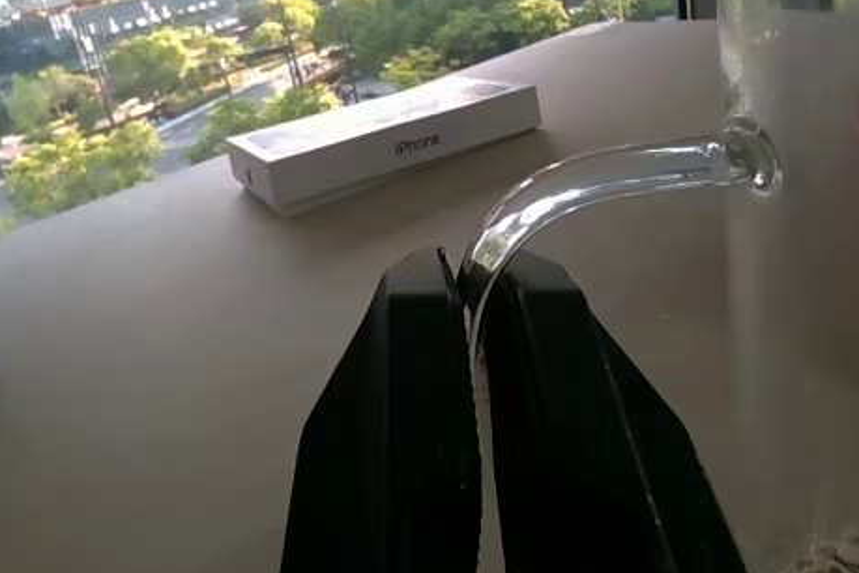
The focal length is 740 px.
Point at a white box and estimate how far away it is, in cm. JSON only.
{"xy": [317, 158], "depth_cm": 39.9}
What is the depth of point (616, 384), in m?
0.068
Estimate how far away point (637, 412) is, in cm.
6.7
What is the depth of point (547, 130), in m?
0.444
